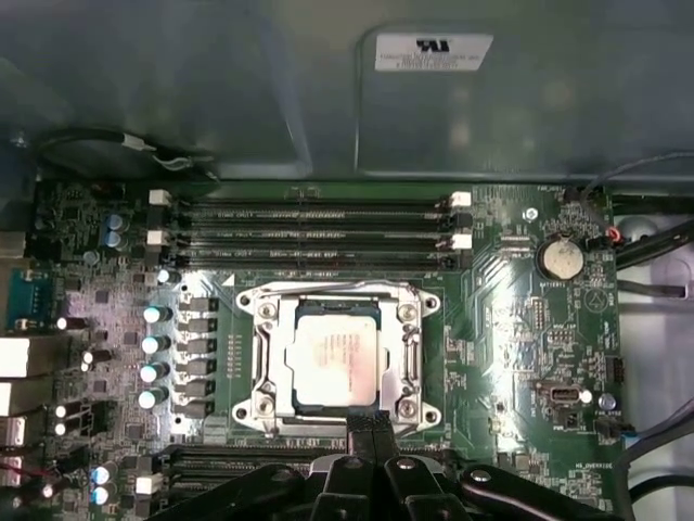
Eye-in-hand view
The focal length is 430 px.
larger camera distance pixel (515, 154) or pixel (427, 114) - Pixel (515, 154)
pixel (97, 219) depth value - 224mm
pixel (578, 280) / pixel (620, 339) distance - 44mm
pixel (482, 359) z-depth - 215mm
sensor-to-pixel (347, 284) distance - 216mm
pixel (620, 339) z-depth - 229mm
